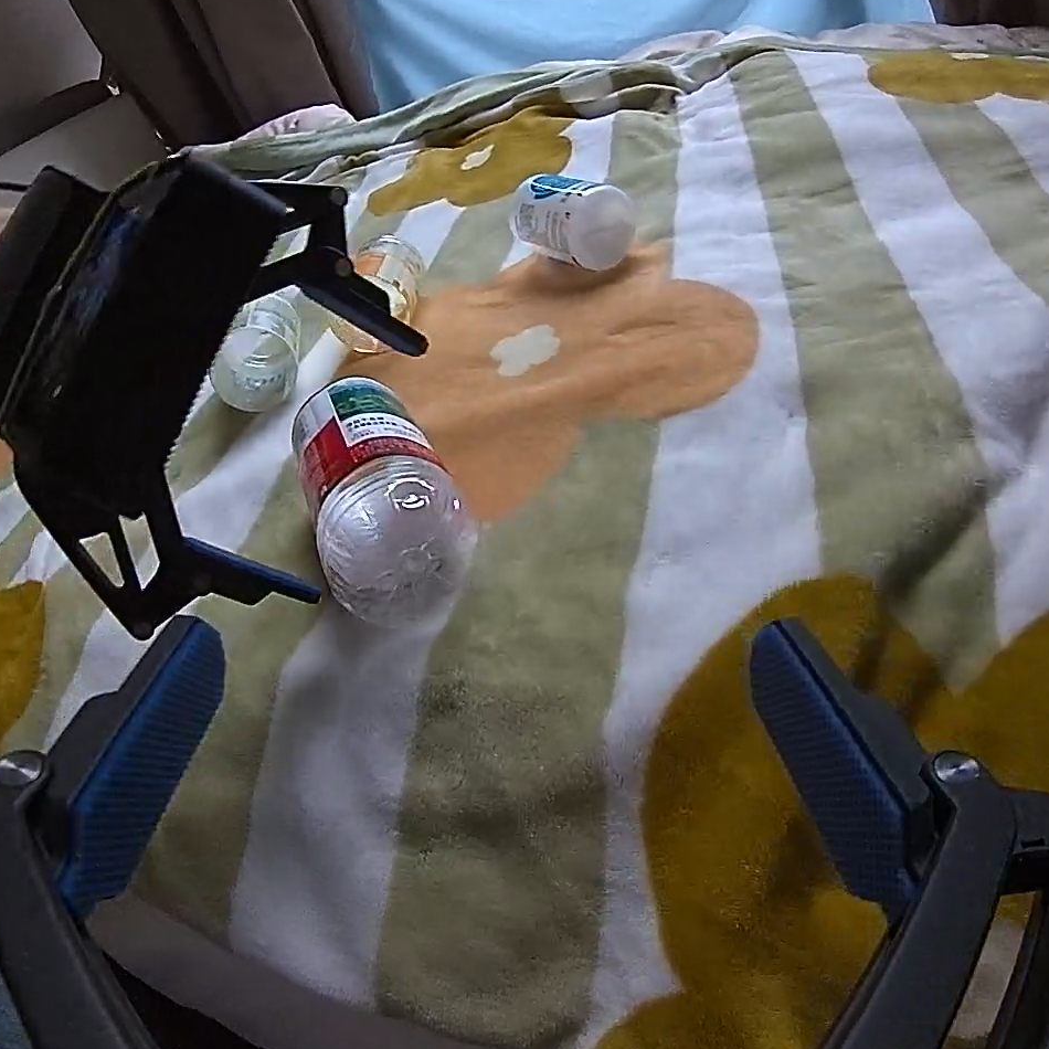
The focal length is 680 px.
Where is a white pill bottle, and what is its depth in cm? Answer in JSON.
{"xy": [575, 221], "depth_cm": 42.8}
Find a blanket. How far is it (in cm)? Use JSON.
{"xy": [923, 403], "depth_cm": 23.9}
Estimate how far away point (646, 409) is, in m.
0.314
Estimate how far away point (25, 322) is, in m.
0.160
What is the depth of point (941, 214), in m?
0.356
